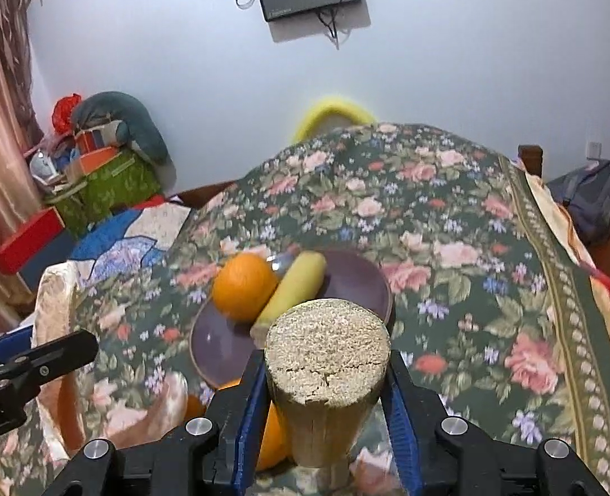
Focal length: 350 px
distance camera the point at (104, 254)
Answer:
0.952 meters
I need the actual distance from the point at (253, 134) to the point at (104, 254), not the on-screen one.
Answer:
0.914 meters
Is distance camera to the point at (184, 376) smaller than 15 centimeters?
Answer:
Nope
